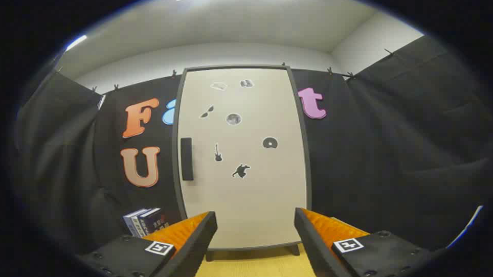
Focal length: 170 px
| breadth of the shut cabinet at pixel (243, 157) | 391 millimeters |
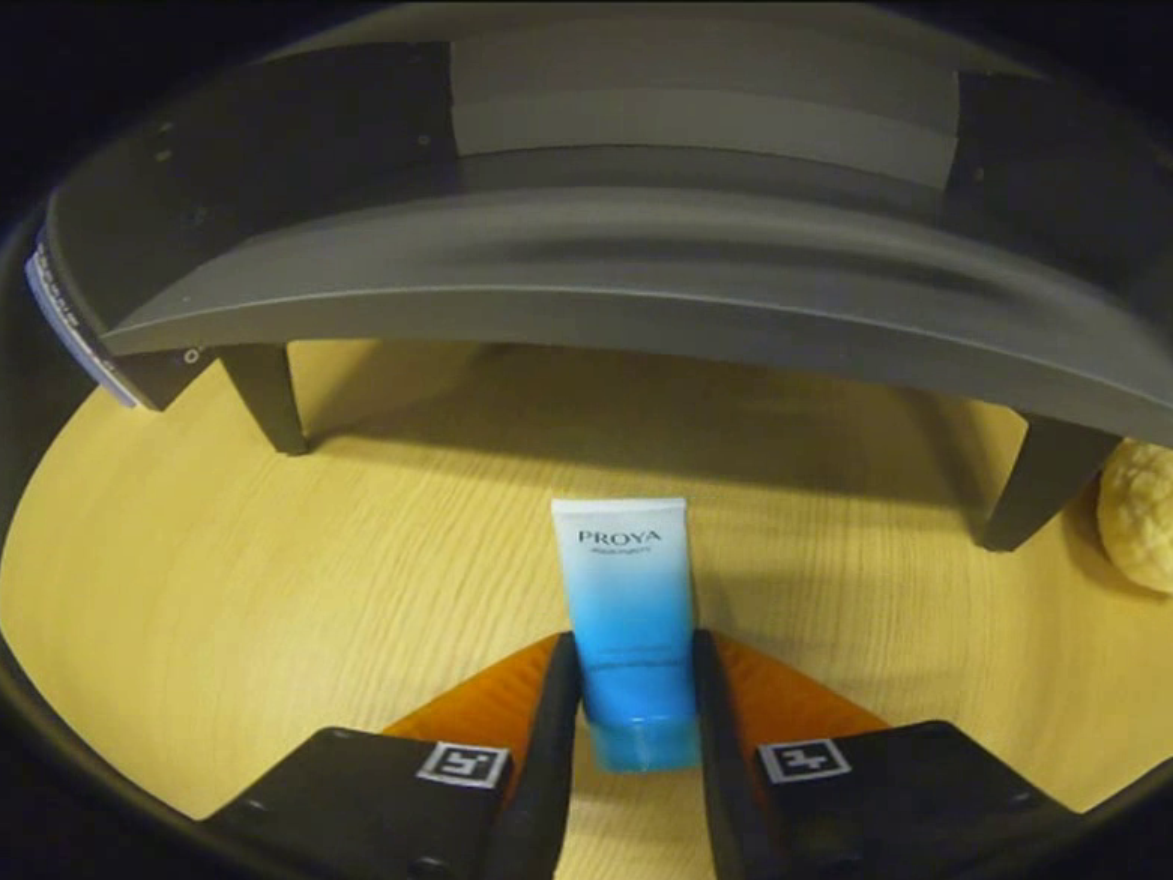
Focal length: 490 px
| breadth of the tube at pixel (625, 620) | 34 millimeters |
